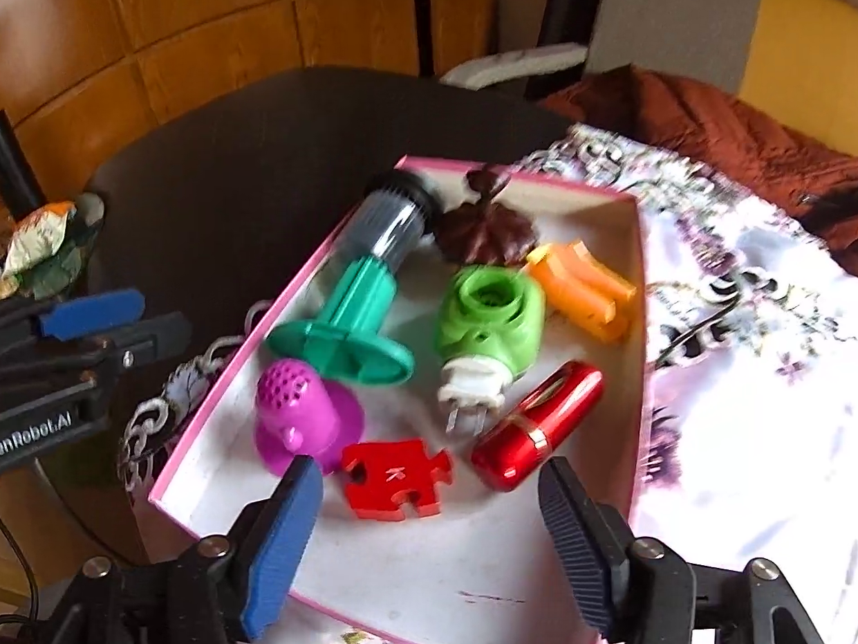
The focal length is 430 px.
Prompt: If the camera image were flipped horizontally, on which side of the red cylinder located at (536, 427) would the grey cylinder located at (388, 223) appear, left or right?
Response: right

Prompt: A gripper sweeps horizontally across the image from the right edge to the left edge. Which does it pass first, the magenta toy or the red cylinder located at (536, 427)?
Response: the red cylinder

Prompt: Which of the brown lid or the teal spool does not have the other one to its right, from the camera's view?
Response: the brown lid

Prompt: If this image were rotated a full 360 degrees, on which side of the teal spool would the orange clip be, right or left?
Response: right

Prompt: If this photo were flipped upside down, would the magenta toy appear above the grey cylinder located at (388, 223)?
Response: yes

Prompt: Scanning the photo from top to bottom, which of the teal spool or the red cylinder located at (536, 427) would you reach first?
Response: the teal spool

